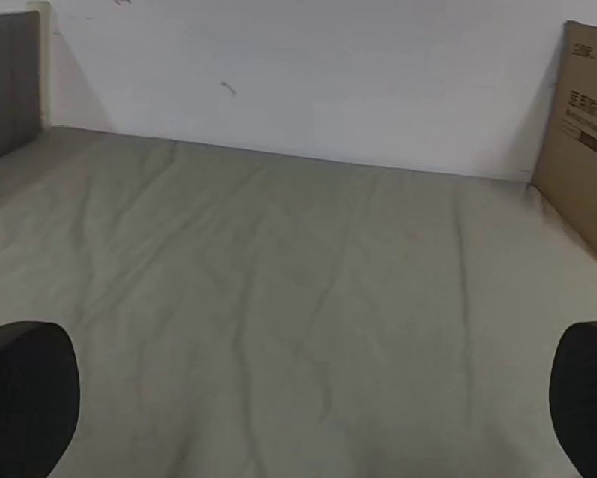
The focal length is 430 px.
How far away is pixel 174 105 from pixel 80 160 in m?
0.318

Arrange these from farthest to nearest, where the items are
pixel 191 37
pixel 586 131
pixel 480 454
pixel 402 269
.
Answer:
pixel 191 37 > pixel 586 131 > pixel 402 269 > pixel 480 454

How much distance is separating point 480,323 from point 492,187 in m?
0.613

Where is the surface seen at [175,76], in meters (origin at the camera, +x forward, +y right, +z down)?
(1.094, -0.347, -0.437)

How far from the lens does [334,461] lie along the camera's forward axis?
415 mm

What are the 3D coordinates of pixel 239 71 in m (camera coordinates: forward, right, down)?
(1.078, -0.163, -0.445)

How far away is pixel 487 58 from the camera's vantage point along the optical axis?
101.4cm

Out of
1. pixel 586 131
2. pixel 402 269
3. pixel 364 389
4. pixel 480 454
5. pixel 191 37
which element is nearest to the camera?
pixel 480 454

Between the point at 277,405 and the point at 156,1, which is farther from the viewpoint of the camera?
the point at 156,1

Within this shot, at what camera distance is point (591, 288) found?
0.707 meters

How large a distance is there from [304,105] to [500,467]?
966 mm

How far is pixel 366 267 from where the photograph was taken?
0.733m

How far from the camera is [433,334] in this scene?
596 mm

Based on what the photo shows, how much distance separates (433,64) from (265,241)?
68.0cm

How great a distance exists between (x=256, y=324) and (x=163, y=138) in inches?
31.49

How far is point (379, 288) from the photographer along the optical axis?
68.1cm

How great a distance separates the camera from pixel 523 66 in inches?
40.01

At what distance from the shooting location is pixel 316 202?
929 millimetres

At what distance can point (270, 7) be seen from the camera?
98.6cm

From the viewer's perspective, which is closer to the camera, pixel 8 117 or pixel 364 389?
pixel 364 389

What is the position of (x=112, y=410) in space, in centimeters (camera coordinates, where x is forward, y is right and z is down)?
(42.7, -19.9, 19.7)

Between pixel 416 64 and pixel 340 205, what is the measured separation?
0.462 m

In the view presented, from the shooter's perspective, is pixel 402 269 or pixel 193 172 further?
pixel 193 172
